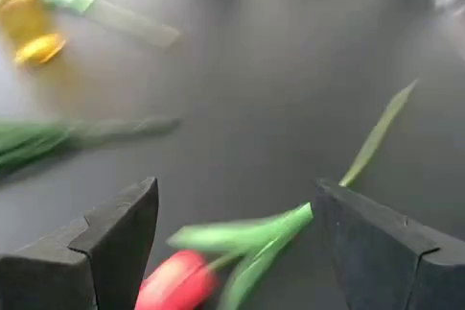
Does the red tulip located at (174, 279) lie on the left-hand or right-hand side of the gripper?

left

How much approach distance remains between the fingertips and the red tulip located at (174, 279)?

roughly 0.055 metres

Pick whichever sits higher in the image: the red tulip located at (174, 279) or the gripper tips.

the gripper tips

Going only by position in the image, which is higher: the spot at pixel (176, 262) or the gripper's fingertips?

the gripper's fingertips

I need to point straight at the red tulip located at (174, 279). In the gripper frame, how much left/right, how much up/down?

left by 0.032 metres and down by 0.092 metres

